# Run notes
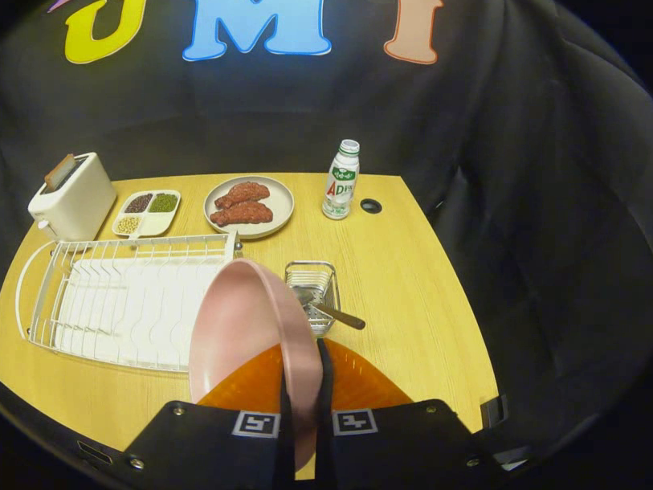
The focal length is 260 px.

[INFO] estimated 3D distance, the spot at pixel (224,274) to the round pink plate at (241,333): 6.3 centimeters
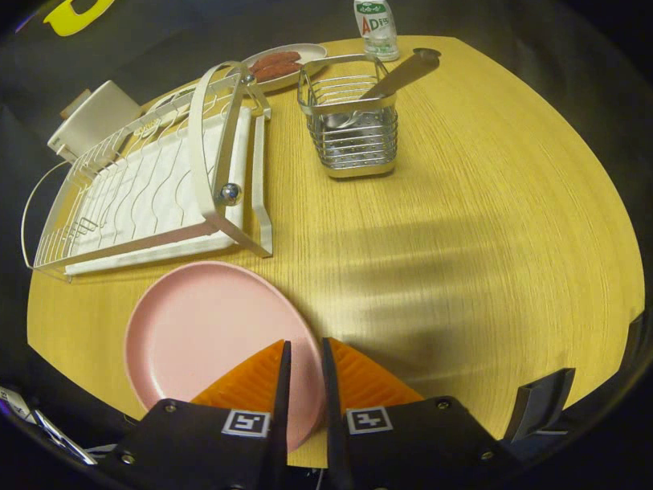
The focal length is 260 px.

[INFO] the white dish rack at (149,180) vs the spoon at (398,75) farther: the white dish rack
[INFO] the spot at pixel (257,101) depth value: 30.1 centimeters
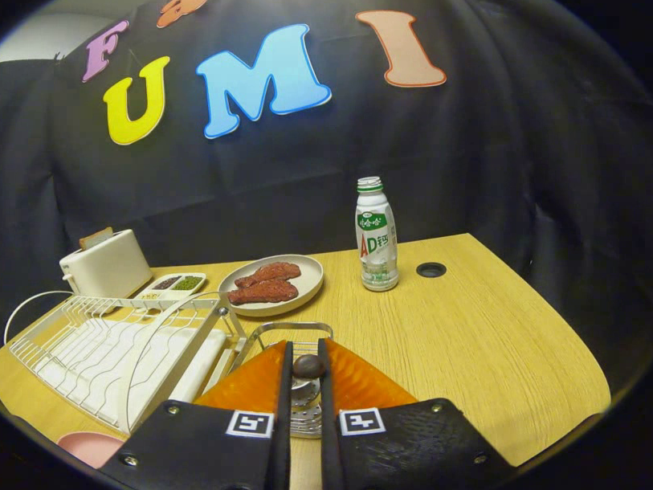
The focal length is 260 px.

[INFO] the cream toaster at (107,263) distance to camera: 44.5 centimeters
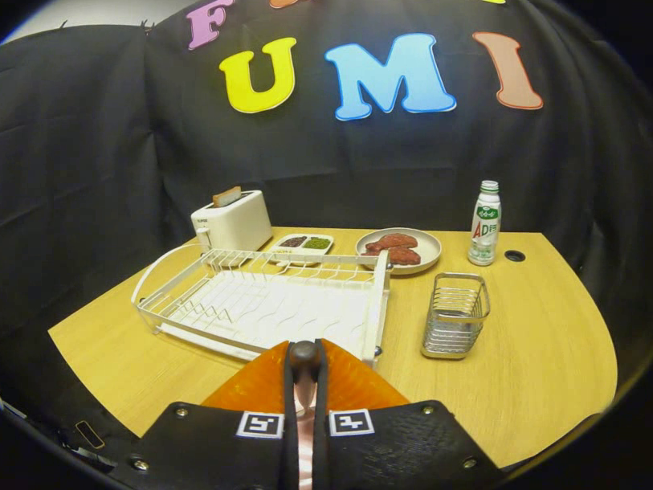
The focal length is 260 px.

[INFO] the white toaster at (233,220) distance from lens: 61.4 centimeters
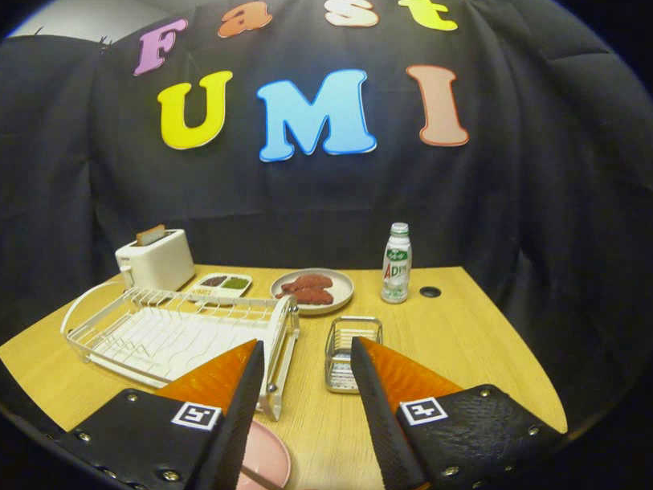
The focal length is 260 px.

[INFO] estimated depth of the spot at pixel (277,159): 72.9 centimeters
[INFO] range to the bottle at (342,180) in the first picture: 48.9 centimeters
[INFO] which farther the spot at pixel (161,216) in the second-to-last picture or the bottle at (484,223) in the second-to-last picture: the spot at pixel (161,216) in the second-to-last picture
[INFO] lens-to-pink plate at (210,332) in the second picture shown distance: 19.5 centimeters
